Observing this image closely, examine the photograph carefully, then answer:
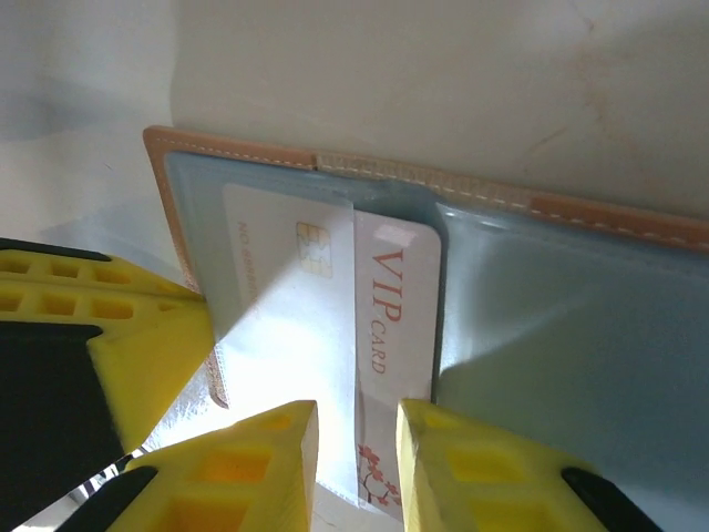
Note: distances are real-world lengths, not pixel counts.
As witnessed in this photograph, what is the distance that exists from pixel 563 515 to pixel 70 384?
99mm

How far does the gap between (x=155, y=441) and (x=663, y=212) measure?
263 millimetres

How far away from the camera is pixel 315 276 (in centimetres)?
10.3

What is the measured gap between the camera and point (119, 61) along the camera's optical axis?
0.388 feet

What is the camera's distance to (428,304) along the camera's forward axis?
3.46 inches

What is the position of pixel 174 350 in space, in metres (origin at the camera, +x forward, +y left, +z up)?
(0.119, 0.049, -0.023)

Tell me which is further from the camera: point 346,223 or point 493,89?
point 346,223

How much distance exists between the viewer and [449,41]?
67 mm

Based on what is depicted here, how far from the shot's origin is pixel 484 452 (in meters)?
0.07

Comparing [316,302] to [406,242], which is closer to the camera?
[406,242]

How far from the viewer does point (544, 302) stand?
0.07 m

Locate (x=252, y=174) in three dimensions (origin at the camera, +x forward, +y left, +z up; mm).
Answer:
(101, 23, 21)

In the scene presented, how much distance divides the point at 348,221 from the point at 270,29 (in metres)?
0.04

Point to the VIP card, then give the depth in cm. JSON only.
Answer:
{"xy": [393, 310], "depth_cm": 9.3}

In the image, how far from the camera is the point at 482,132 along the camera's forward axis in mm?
70

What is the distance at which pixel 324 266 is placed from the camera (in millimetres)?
100

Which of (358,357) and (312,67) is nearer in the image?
(312,67)
